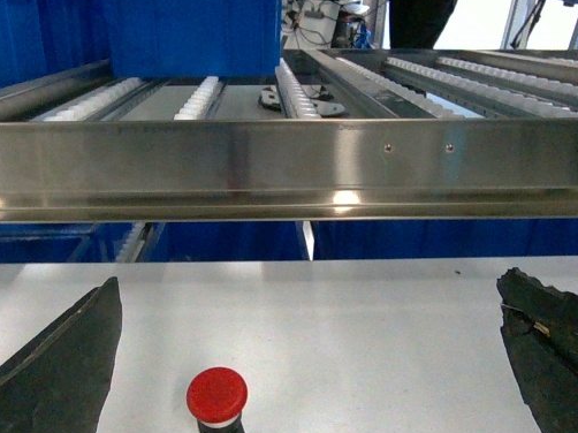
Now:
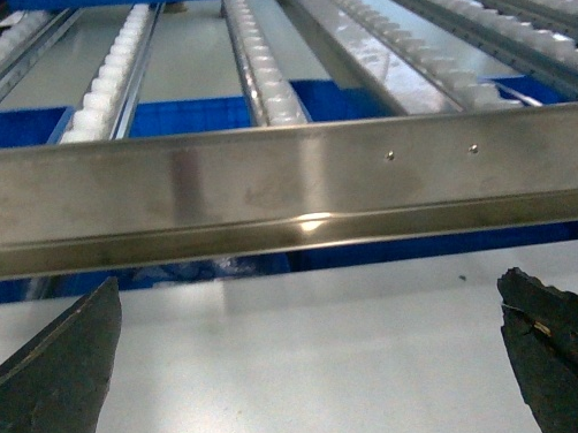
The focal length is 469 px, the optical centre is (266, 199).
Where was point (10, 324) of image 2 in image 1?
[99, 276]
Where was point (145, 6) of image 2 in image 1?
[216, 77]
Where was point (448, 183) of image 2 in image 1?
[434, 173]
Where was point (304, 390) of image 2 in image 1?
[321, 332]
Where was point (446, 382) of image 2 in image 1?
[436, 336]
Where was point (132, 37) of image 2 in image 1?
[207, 92]
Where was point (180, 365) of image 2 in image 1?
[225, 308]
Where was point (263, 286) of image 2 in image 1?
[294, 265]
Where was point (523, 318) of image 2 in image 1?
on the gripper
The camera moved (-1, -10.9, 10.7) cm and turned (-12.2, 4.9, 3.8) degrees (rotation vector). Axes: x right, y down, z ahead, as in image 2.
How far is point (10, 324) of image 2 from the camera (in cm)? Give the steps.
Match in image 1: (99, 276)
Lens distortion: small
Corrected for the turn = (99, 276) rotated by (12.2, -4.9, -3.8) degrees = (57, 189)
Shift in y = 189 - 324 = -135 px
Pixels from centre = 189 - 199 = -10 px
Depth = (focal length × move down - pixels from centre × move ahead) / shift = (469 × (-10.9) - (-10) × 10.7) / (-135) = (-5112.1 - (-107)) / (-135) = -5005.1 / (-135) = 37.1 cm
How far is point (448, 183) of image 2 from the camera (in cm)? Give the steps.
Match in image 1: (434, 173)
Lens distortion: small
Corrected for the turn = (434, 173) rotated by (12.2, -4.9, -3.8) degrees = (390, 62)
Shift in y = 62 - 183 = -121 px
Pixels from centre = 62 - 199 = -137 px
Depth = (focal length × move down - pixels from centre × move ahead) / shift = (469 × (-10.9) - (-137) × 10.7) / (-121) = (-5112.1 - (-1465.9)) / (-121) = -3646.2 / (-121) = 30.1 cm
